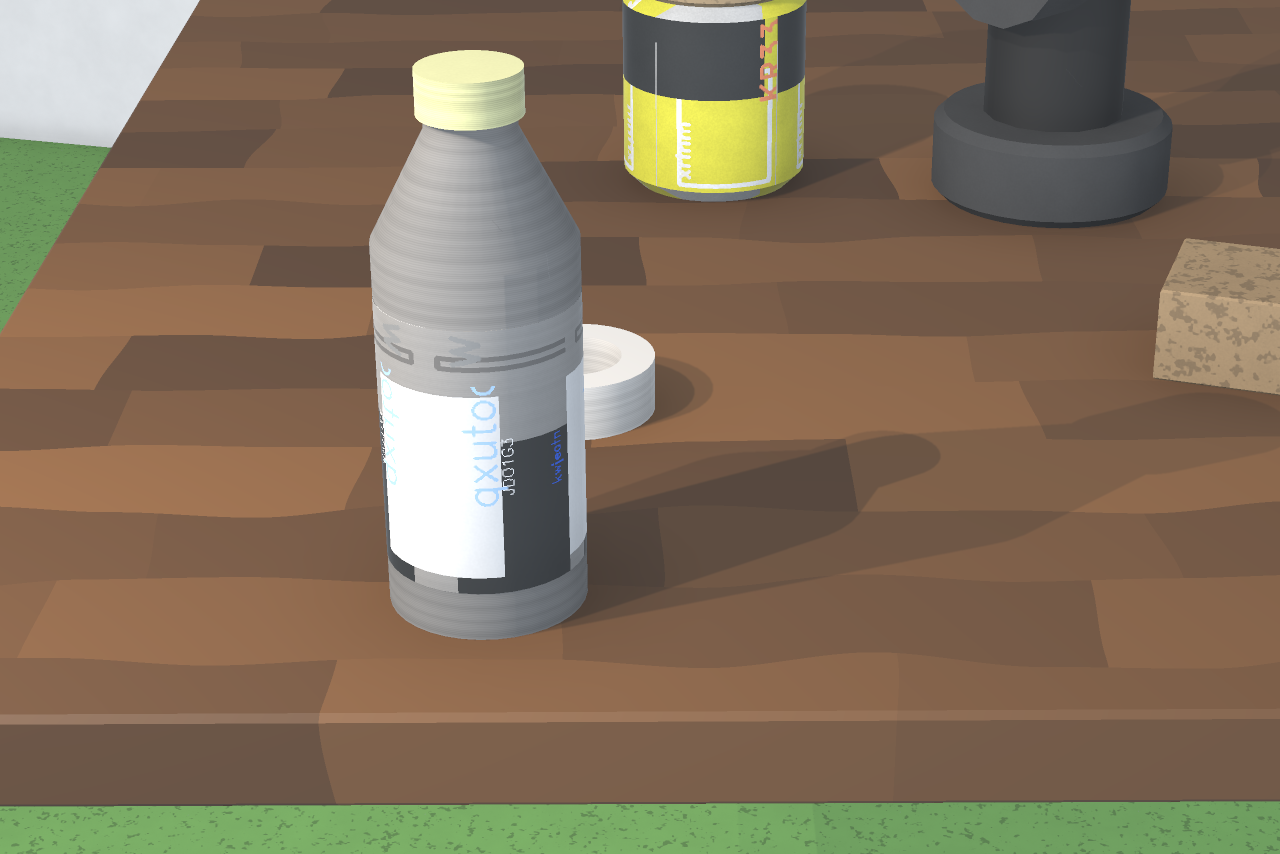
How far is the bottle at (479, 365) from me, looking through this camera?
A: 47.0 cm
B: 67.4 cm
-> B
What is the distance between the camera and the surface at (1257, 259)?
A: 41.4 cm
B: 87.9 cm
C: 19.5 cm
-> B
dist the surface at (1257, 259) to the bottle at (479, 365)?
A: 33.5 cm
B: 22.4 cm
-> A
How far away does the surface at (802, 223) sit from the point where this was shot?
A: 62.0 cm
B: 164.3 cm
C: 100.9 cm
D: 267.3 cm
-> C
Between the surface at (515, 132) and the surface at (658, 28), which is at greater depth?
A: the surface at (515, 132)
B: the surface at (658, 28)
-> B
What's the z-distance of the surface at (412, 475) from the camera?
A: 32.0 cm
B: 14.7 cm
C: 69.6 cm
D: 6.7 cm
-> C
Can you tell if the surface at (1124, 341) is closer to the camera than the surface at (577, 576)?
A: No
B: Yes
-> A
